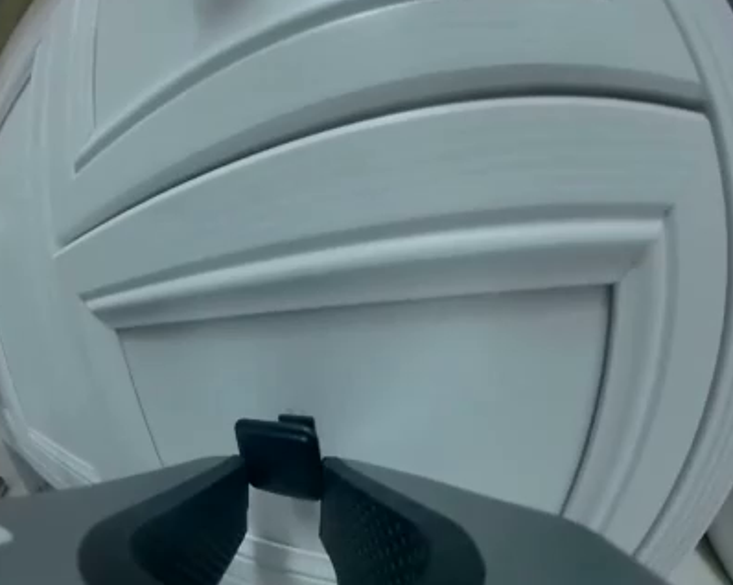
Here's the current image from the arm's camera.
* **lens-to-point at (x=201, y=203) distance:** 0.069m
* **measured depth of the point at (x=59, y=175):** 0.082m
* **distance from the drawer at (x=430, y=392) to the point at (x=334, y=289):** 0.036m
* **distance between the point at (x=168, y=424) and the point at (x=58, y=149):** 0.156m
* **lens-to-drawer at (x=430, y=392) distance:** 0.072m
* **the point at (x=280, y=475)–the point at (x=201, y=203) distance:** 0.100m
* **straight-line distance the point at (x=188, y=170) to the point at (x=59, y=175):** 0.100m
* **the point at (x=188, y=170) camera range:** 0.070m
